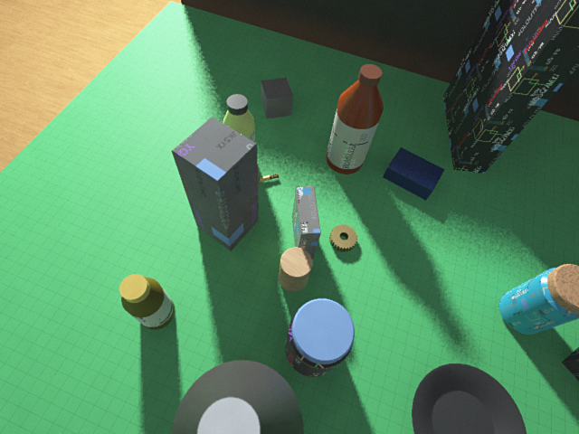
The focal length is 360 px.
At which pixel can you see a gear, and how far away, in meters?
(346, 233), 0.575 meters

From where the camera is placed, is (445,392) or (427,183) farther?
(427,183)

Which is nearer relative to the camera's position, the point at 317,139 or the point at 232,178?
the point at 232,178

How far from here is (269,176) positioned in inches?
24.45

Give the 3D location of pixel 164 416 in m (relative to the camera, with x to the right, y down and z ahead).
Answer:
(-0.154, 0.245, 0.446)

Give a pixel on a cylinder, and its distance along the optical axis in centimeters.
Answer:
(295, 268), 48.5 centimeters

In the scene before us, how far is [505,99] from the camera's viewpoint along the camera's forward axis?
52.3cm

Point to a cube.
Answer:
(276, 98)

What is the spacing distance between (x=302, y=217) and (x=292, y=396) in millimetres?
274

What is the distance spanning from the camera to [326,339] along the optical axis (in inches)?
15.44

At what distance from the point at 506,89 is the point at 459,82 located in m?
0.18

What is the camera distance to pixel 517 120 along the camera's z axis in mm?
552

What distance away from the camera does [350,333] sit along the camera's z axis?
1.302ft

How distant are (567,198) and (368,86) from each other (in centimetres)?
44.0

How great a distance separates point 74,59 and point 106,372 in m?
2.15

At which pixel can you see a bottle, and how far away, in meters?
[355,122], 0.537 meters

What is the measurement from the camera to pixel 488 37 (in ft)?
1.96

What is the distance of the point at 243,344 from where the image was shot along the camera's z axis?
0.49 metres

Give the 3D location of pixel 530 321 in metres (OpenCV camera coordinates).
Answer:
(0.321, 0.139, 0.484)

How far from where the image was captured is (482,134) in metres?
0.58

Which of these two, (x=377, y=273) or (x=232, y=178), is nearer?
(x=232, y=178)
